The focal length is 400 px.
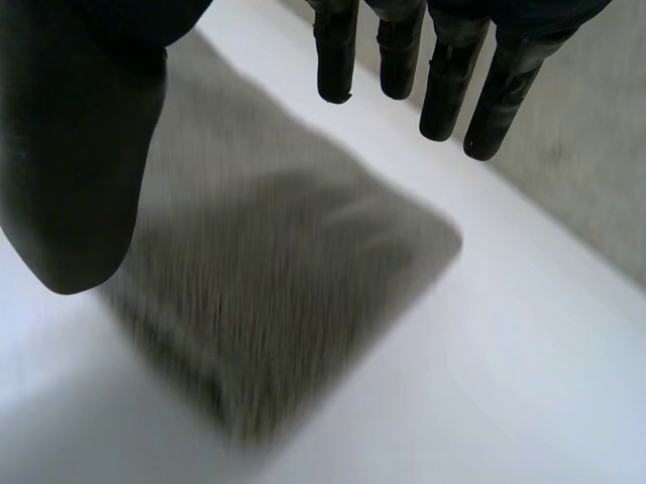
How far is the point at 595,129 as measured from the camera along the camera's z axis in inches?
20.62

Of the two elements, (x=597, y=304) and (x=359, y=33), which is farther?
(x=359, y=33)

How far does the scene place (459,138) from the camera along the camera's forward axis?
589 millimetres

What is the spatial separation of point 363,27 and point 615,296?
54.3cm

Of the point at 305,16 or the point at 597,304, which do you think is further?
the point at 305,16

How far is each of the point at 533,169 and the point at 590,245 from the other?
134 mm

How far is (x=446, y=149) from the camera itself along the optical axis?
0.516 metres

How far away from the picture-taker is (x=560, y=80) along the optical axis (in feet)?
1.737

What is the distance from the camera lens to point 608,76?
501 mm

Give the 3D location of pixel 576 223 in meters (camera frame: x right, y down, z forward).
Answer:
(0.368, -0.022, 0.565)

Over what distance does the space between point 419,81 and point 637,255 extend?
0.399 m

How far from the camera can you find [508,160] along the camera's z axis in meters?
0.593

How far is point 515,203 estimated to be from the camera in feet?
1.765

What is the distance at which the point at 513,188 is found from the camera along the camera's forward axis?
1.926 ft

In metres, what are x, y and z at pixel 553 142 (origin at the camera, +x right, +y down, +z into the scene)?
(0.329, -0.135, 0.554)

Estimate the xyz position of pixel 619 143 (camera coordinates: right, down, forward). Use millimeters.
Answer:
(391, -124, 513)

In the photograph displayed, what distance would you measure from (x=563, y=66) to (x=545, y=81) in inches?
1.03

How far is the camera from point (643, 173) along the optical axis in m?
0.508

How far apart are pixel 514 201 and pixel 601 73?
0.190 m

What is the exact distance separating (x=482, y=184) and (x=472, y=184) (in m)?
0.033
